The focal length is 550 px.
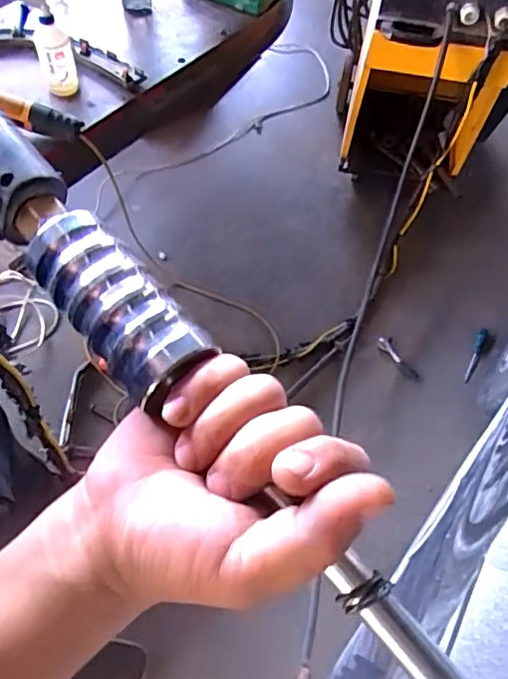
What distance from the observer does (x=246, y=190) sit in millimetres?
2047

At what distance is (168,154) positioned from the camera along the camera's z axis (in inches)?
79.42

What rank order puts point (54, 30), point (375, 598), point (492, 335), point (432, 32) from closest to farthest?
point (375, 598), point (54, 30), point (432, 32), point (492, 335)

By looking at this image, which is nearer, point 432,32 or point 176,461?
point 176,461

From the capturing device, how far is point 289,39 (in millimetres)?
2318

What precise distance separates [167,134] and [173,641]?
4.825 feet

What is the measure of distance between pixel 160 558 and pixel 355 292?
165.6 centimetres

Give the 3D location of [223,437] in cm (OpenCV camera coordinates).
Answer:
(-1.2, 4.0, 23.0)

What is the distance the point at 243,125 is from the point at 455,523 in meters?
1.740

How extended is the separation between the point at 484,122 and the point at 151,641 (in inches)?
65.42

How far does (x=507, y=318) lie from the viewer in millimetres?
1628

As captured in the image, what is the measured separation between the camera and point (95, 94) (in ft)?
4.048

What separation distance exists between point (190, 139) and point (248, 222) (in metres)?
0.372

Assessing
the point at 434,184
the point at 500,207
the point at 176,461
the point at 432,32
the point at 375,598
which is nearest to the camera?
the point at 375,598

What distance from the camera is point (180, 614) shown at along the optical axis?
117.0 cm

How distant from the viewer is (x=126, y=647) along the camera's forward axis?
3.824ft

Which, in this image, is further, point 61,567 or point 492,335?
point 492,335

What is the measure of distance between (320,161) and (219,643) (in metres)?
1.513

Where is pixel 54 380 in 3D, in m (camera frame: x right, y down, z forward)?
(-0.533, 0.108, 1.490)

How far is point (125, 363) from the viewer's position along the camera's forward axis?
244mm

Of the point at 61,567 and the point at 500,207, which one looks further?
the point at 500,207

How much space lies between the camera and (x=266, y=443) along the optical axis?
0.722 feet

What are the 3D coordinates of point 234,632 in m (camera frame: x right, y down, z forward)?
(-0.039, 0.598, 1.155)
